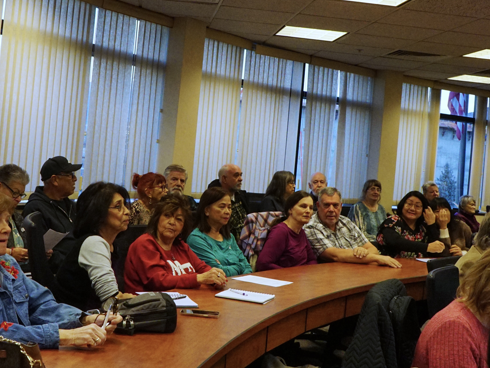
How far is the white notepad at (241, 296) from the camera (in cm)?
293.8
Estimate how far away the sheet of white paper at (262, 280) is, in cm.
346.1
